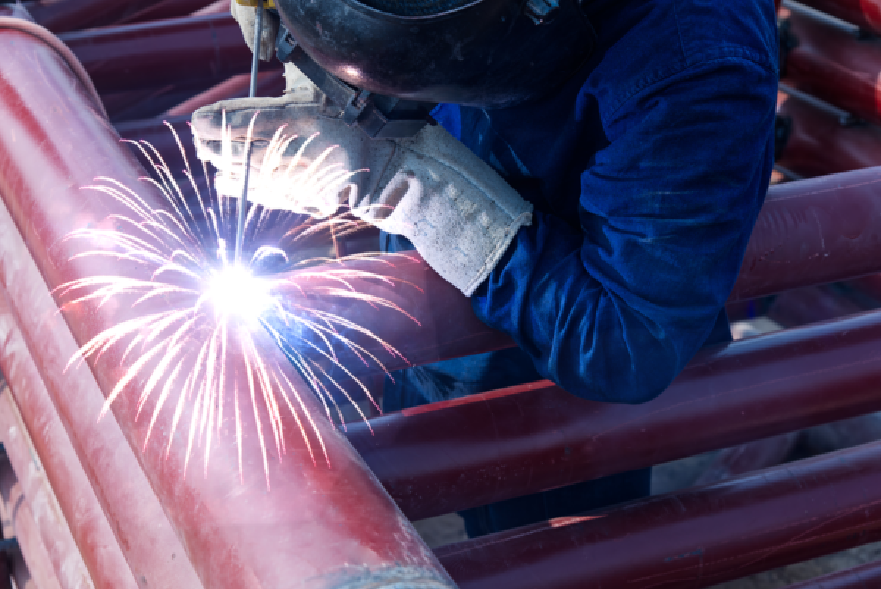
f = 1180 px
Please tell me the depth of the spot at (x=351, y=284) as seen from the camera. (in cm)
About 103.0 cm
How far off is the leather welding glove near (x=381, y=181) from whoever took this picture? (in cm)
About 111.5 cm
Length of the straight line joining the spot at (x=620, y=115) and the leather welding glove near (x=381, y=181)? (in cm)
About 25.1 cm
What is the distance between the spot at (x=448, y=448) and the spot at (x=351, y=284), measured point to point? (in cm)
About 18.3 cm
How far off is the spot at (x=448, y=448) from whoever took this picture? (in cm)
About 108.8 cm
